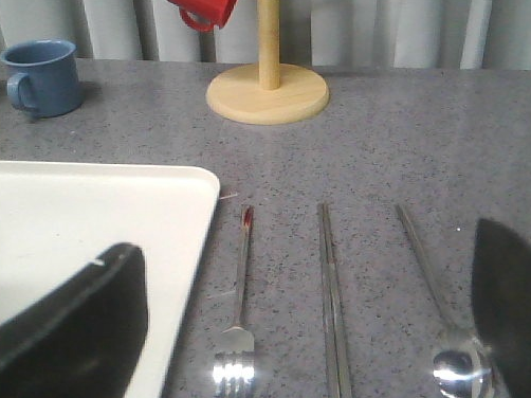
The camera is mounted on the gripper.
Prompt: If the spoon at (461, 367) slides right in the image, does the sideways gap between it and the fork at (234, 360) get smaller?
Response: No.

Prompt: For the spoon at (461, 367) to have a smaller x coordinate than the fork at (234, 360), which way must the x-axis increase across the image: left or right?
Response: Left.

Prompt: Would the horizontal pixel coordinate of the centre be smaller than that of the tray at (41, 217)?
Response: No.

